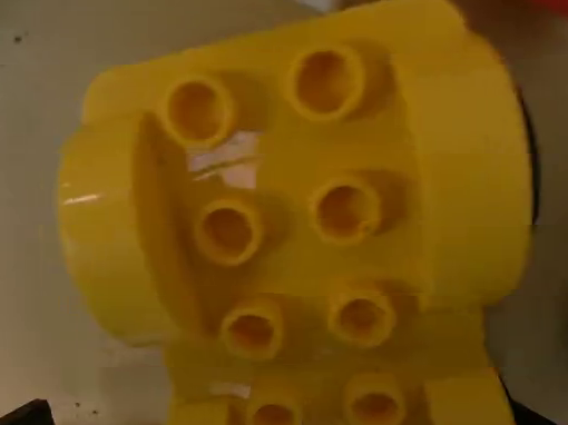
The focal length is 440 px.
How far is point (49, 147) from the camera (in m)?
0.082
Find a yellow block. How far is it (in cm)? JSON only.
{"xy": [284, 273], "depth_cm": 6.1}
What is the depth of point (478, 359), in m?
0.064
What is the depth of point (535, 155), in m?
0.071
